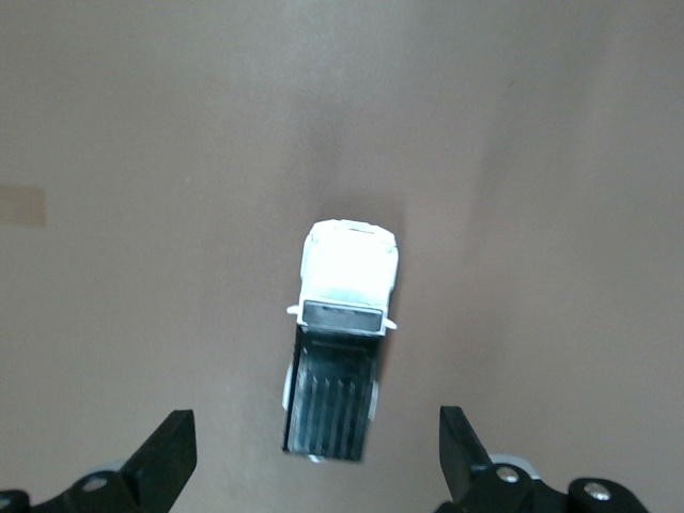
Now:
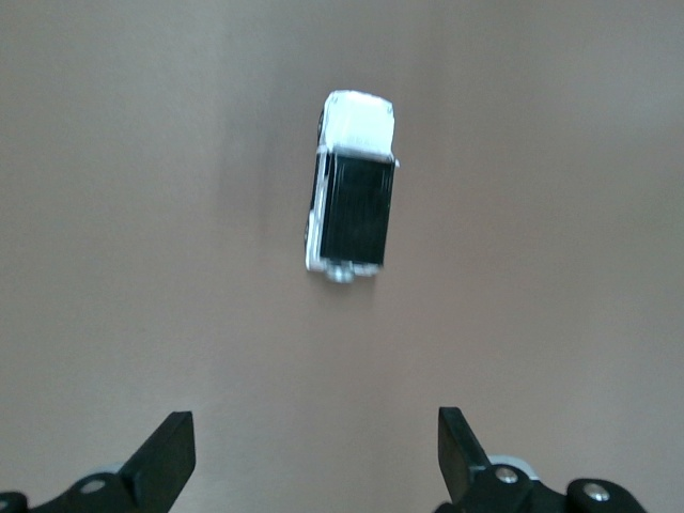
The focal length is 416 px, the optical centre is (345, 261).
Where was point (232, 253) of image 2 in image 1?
[206, 495]
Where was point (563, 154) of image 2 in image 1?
[650, 428]
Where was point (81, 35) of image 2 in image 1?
[67, 264]
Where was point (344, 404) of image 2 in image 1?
out of view
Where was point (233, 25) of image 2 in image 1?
[228, 255]
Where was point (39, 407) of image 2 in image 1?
out of view
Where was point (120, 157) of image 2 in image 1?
[99, 389]
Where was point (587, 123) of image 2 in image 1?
out of view
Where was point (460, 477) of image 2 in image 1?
on the gripper
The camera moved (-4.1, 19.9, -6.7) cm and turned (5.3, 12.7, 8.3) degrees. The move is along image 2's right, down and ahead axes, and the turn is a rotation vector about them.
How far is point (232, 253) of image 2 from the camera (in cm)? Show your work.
In image 1: (206, 495)
Lens distortion: small
Corrected for the turn = (206, 495) rotated by (-5.3, -12.7, -8.3) degrees = (126, 605)
Shift in y = 605 - 253 = 352 px
Pixels from centre = 605 - 261 = 344 px
Depth = (focal length × move down - pixels from centre × move ahead) / shift = (416 × 19.9 - 344 × (-6.7)) / 352 = (8278.4 - (-2304.8)) / 352 = 10583.2 / 352 = 30.1 cm
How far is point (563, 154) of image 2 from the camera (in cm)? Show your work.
In image 1: (650, 428)
Lens distortion: small
Corrected for the turn = (650, 428) rotated by (-5.3, -12.7, -8.3) degrees = (554, 413)
Shift in y = 413 - 154 = 259 px
Pixels from centre = 413 - 261 = 152 px
Depth = (focal length × move down - pixels from centre × move ahead) / shift = (416 × 19.9 - 152 × (-6.7)) / 259 = (8278.4 - (-1018.4)) / 259 = 9296.8 / 259 = 35.9 cm
